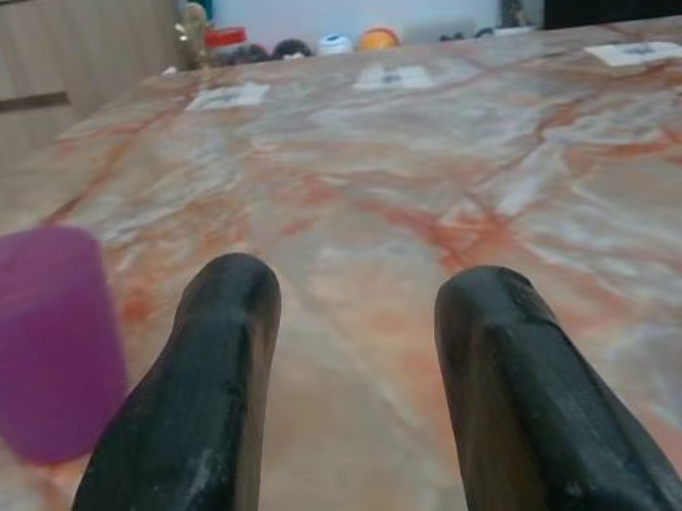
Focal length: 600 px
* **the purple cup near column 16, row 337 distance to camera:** 0.200 meters.
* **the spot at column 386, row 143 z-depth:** 0.534 meters.
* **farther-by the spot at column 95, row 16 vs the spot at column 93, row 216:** 0.580 meters.
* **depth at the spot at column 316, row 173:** 0.491 meters.
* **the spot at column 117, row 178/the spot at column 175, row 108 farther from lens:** The spot at column 175, row 108.
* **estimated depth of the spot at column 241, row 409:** 0.063 meters.
